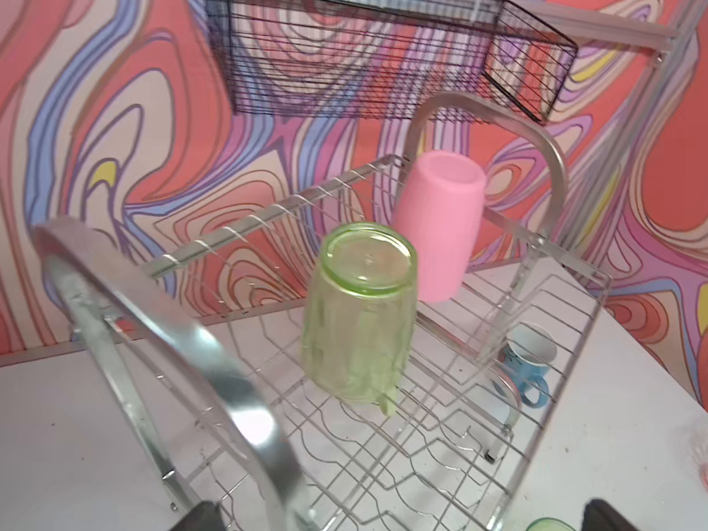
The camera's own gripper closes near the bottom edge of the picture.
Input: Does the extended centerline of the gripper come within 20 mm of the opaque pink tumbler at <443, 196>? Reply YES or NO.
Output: NO
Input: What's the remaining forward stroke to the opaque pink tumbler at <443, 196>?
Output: 24 cm forward.
